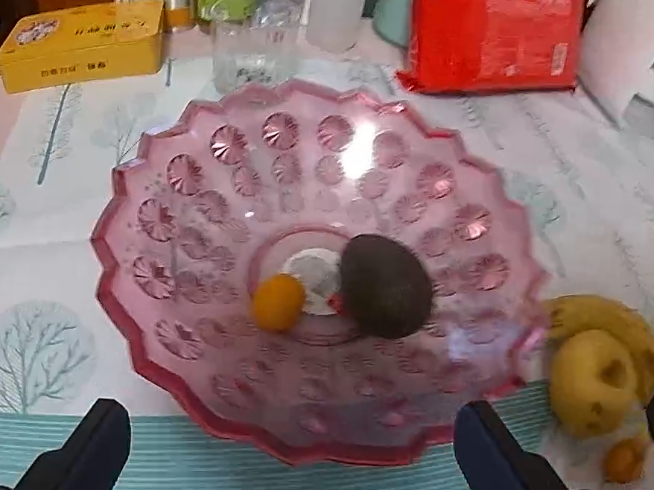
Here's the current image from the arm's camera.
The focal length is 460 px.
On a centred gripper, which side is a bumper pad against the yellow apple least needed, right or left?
Left.
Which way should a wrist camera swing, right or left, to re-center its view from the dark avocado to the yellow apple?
Right.
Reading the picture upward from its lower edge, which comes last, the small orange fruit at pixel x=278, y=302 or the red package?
The red package.
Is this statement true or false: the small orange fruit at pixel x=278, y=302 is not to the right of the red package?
True.
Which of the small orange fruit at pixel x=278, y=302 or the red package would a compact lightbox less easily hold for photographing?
The red package.
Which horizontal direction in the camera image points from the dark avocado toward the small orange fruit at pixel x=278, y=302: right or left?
Left.
